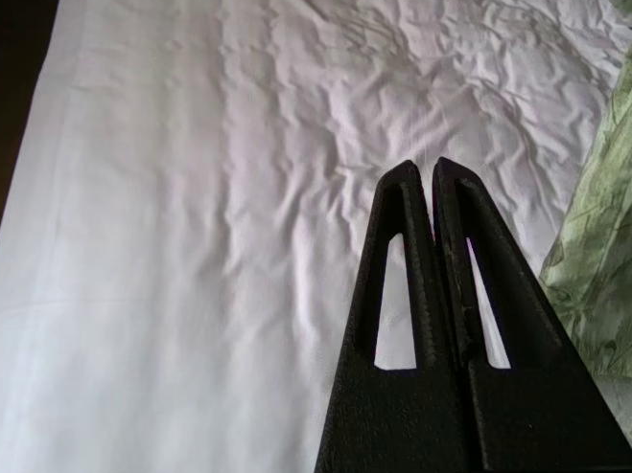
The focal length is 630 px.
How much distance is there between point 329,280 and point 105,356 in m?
0.217

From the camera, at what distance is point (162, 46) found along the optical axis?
79.2cm

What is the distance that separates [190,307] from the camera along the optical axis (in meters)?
0.597

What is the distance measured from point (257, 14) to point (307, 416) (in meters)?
0.550

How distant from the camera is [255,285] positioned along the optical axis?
0.616 metres

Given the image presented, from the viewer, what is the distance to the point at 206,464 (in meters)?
0.522

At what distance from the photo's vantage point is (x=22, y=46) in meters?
1.617

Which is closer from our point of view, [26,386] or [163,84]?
[26,386]

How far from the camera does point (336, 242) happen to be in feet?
2.126

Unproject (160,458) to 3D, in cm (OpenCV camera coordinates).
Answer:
(-12.6, 18.1, 52.3)

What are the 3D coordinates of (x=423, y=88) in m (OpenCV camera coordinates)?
(0.139, -0.192, 0.784)

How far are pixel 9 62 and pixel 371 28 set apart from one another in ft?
3.694

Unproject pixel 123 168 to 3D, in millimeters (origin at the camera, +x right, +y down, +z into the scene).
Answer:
(-207, -74, 685)

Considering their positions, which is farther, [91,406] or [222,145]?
[222,145]

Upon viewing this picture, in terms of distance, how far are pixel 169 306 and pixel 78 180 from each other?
187 millimetres

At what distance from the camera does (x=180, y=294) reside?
60.6cm

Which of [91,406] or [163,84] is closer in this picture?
[91,406]

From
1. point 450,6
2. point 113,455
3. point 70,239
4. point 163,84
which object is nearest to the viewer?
point 113,455

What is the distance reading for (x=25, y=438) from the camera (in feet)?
1.734

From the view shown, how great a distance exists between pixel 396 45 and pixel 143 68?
33.2cm

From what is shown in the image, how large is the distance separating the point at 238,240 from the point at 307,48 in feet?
1.022

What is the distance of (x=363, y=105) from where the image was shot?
76.0 centimetres

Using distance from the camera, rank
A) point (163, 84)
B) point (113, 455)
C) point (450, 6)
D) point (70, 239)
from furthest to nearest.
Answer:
1. point (450, 6)
2. point (163, 84)
3. point (70, 239)
4. point (113, 455)
